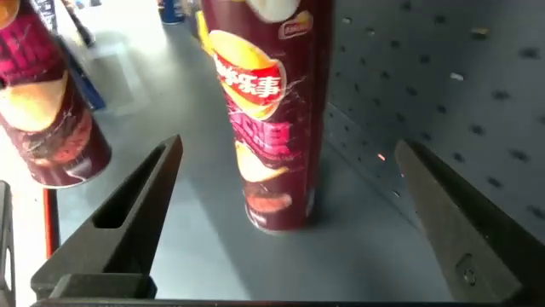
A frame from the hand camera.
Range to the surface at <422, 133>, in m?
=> 0.206
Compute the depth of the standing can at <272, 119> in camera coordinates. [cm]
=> 15.7
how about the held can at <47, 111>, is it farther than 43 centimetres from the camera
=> No.
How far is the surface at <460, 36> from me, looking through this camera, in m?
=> 0.155
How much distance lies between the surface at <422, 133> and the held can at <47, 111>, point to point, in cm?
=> 27.4
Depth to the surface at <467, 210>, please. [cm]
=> 8.1
